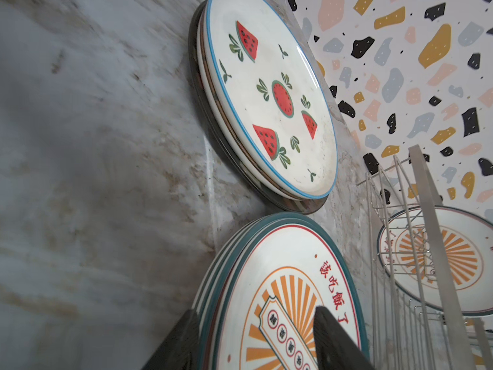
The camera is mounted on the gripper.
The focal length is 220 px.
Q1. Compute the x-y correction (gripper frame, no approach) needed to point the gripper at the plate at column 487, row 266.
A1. The gripper should go 13.6in right and 5.6in down.

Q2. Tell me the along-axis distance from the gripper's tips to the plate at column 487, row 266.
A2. 7.1in ahead.

